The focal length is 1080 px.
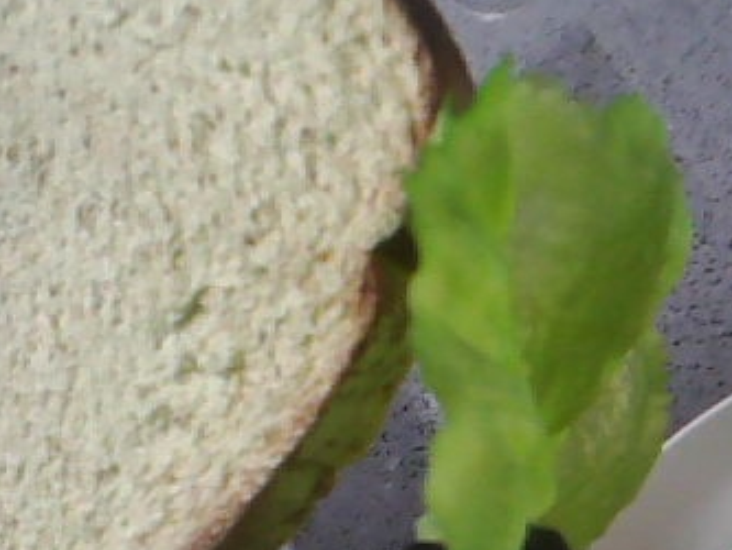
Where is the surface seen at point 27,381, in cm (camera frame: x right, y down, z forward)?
(-6.0, 1.9, 20.0)

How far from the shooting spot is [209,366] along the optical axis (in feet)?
0.578

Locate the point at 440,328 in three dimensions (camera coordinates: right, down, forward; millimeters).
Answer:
(8, 6, 118)

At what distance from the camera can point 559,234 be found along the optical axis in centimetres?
12.0

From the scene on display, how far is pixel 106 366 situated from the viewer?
0.621ft

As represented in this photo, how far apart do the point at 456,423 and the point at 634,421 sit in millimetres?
31

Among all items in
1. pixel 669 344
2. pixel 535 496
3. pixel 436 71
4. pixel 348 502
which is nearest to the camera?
pixel 535 496

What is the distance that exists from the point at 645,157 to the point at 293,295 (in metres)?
0.062

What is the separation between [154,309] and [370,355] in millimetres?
42

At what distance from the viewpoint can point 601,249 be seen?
12.2cm

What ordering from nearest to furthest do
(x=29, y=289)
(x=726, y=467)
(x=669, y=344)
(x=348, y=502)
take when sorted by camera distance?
1. (x=29, y=289)
2. (x=726, y=467)
3. (x=669, y=344)
4. (x=348, y=502)

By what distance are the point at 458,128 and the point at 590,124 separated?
1.6cm

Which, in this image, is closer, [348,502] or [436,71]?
[436,71]

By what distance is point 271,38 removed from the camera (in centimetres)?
17.7

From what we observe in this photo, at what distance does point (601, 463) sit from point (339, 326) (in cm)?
5.1

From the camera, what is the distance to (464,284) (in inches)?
4.63

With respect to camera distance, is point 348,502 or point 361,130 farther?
point 348,502

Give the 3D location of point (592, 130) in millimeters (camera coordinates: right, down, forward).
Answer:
(27, -17, 127)

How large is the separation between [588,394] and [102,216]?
0.340 ft

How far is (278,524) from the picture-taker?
0.174 m

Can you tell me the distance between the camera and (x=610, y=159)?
0.126 meters

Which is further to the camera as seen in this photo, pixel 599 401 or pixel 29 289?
pixel 29 289

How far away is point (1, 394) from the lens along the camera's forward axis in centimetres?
20.4
